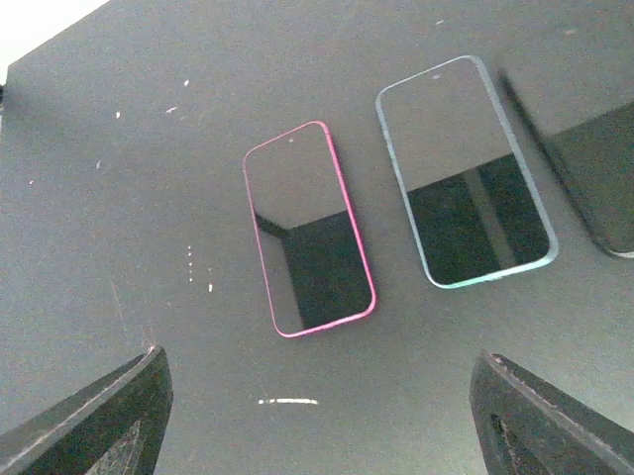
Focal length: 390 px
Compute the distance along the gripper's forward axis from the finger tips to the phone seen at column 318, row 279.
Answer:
6.0 inches
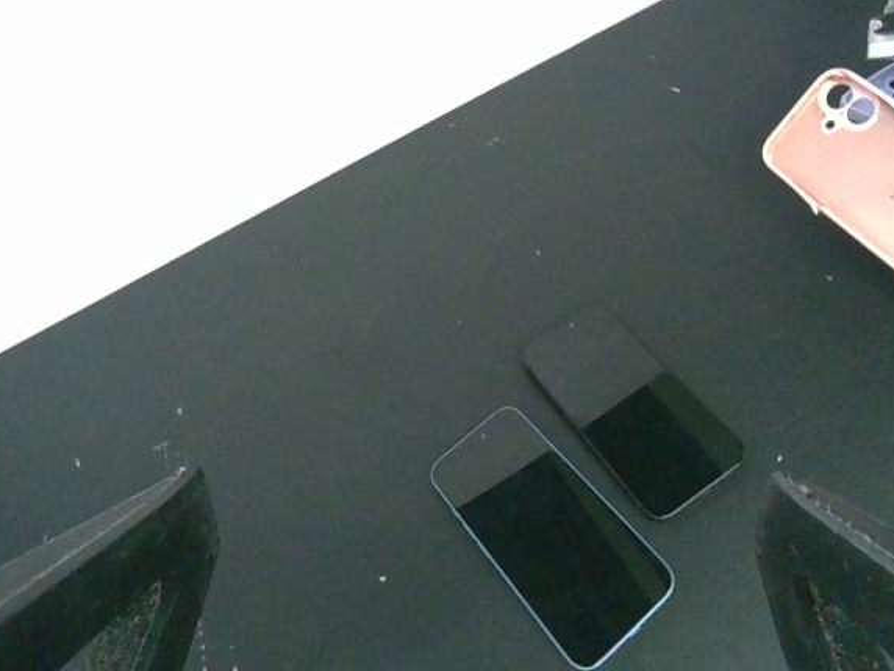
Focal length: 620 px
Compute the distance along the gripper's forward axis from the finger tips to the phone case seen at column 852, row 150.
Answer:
13.0 inches
